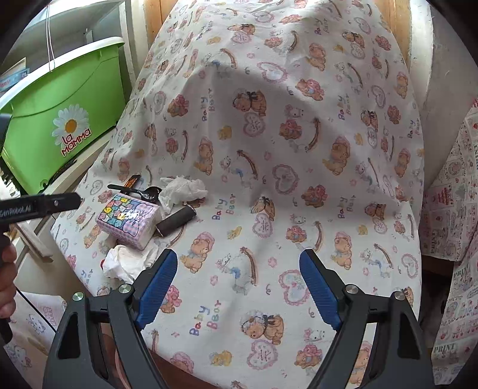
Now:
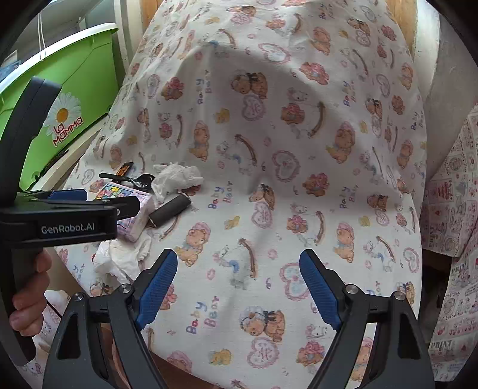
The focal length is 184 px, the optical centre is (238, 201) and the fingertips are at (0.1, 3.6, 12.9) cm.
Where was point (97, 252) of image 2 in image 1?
[107, 258]
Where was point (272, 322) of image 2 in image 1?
[271, 325]
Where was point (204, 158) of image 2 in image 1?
[208, 172]
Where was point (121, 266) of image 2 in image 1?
[128, 272]
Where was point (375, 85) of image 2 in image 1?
[370, 97]
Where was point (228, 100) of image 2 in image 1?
[231, 117]
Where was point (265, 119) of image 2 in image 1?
[265, 135]
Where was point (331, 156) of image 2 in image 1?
[328, 168]
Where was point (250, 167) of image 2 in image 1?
[252, 180]
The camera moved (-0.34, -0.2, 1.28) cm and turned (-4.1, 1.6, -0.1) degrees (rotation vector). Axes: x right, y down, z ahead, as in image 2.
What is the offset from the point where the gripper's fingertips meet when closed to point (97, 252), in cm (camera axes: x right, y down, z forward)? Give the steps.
Match in image 1: (107, 258)
Lens distortion: too large to triangulate
Estimated depth ≈ 13.3 cm
Right of the camera ≈ -13.5 cm
Down from the camera ≈ 4.9 cm
From the fingertips = (right, down, depth) − fingertips = (-13.5, 4.9, 13.3) − (0.1, 3.6, 12.9) = (-13.6, 1.3, 0.4) cm
Between the fingers? no
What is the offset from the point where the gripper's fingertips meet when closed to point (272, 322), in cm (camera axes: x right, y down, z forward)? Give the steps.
Match in image 1: (271, 325)
Lens distortion: too large to triangulate
Estimated depth ≈ 12.8 cm
Right of the camera ≈ 2.8 cm
Down from the camera ≈ 10.0 cm
From the fingertips = (right, down, depth) − fingertips = (2.8, 10.0, 12.8) − (0.1, 3.6, 12.9) = (2.7, 6.4, -0.1) cm
Between the fingers? no
